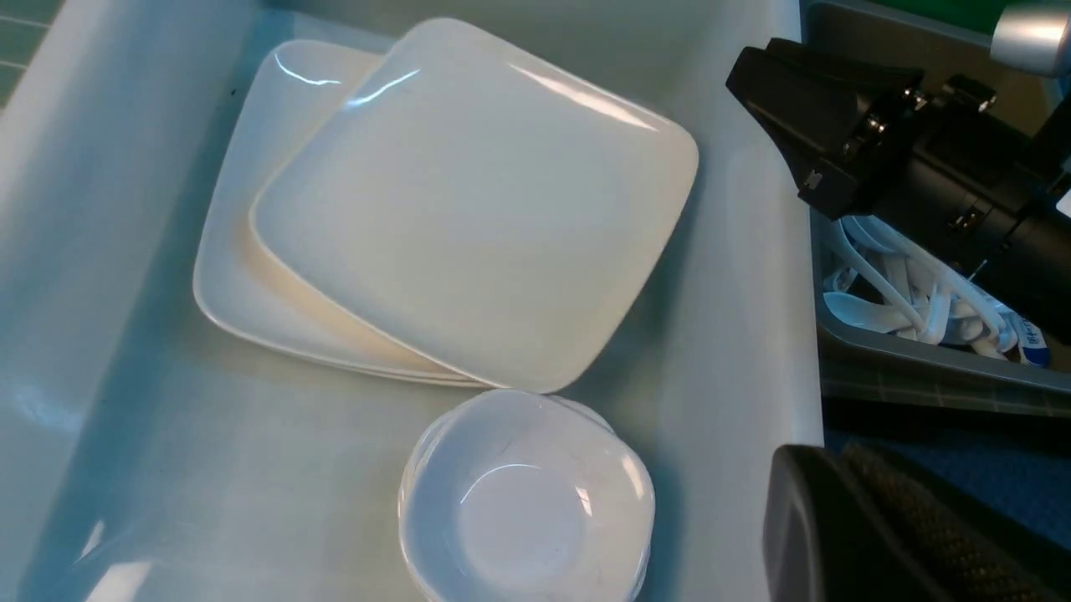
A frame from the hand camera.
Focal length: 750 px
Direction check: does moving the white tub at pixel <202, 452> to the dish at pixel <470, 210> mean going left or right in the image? Right
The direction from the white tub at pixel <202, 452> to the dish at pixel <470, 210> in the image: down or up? Up
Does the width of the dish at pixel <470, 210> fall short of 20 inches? Yes
